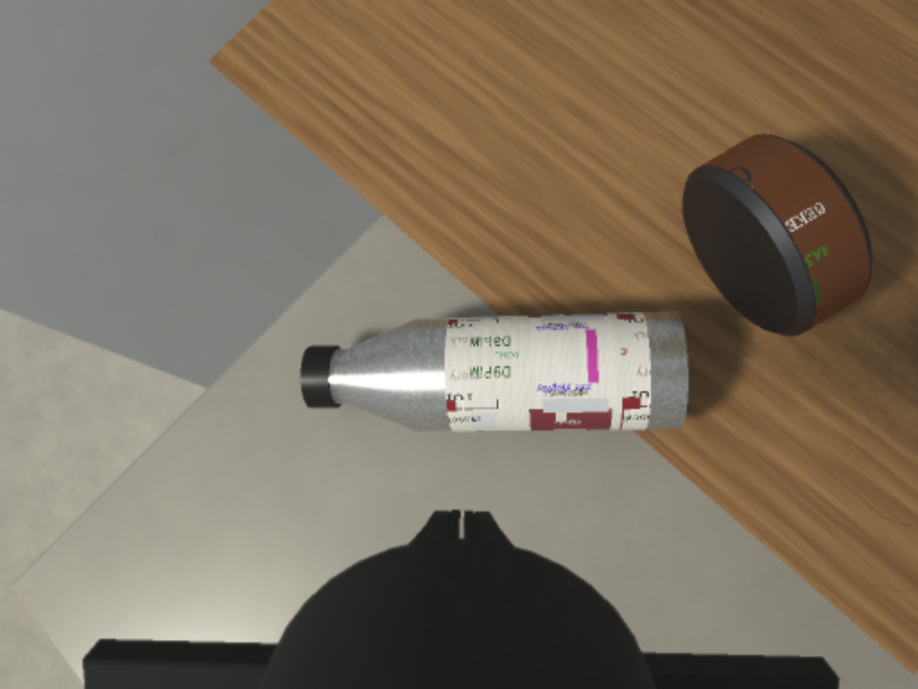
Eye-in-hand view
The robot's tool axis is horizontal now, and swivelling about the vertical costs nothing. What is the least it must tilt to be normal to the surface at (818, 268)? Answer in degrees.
52
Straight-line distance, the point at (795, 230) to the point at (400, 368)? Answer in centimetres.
16.7
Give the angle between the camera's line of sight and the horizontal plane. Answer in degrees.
74
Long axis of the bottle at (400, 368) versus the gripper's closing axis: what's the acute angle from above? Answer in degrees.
1
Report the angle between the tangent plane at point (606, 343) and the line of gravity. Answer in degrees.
75
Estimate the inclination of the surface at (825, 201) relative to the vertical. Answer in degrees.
80
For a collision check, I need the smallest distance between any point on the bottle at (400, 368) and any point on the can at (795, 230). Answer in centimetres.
3.2
